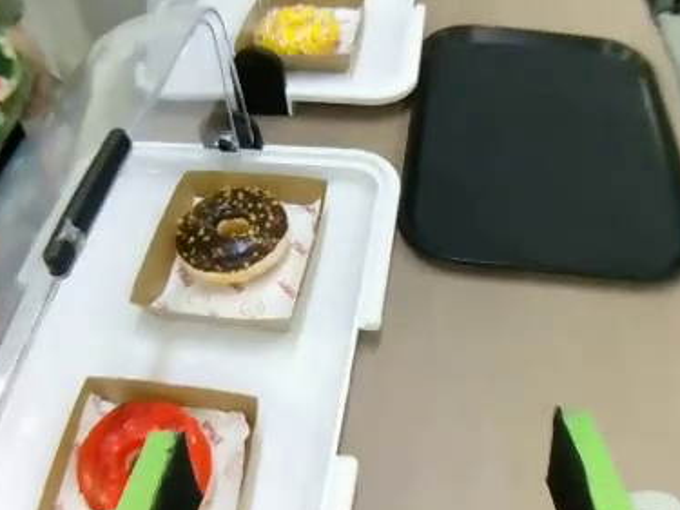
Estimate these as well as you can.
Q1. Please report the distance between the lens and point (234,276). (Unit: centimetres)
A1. 50.0 cm.

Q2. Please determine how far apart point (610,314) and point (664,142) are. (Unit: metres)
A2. 0.225 m.

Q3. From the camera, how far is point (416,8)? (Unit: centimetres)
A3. 73.0 cm.

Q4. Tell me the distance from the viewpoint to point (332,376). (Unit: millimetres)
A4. 464 mm.

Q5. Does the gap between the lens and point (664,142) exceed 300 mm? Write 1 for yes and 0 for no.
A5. 1

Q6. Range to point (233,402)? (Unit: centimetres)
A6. 43.0 cm.

